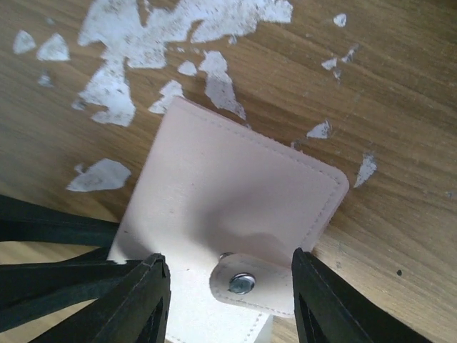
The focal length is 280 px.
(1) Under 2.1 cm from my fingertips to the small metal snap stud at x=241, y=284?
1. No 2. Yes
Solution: 2.
